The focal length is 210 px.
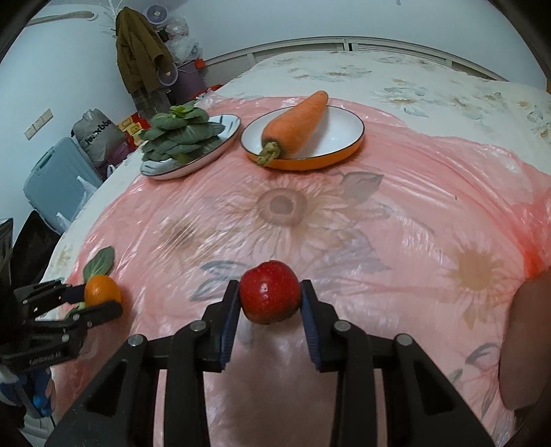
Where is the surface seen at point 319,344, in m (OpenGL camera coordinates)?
(0.019, -0.044, -0.071)

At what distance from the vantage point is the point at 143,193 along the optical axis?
284 millimetres

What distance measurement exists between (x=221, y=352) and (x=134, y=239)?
0.21 metres

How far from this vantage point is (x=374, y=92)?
344mm

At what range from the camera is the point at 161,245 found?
20.4 cm

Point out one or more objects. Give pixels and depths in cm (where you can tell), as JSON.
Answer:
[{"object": "red apple", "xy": [269, 296], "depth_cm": 10.1}, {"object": "blue case", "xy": [59, 175]}, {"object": "flowered cloth", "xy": [430, 86]}, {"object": "white plate", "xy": [226, 132], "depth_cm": 30.3}, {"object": "orange-rimmed plate", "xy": [344, 138], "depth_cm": 23.8}, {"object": "carrot", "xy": [296, 127], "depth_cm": 22.5}]

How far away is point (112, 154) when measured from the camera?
1067 millimetres

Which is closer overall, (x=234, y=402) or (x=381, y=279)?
(x=234, y=402)

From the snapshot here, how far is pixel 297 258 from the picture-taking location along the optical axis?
165 millimetres

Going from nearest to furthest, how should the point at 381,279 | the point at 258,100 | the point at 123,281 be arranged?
the point at 381,279 < the point at 123,281 < the point at 258,100

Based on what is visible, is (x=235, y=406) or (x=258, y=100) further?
(x=258, y=100)

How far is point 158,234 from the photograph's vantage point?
0.701 feet

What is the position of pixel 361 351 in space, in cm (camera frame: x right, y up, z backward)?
(3.2, -4.3, -6.0)

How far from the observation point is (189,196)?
0.24m

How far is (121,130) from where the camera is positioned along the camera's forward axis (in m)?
1.11

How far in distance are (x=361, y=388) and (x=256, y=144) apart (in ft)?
0.90

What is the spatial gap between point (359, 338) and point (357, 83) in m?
0.55

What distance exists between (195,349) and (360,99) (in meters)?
0.45
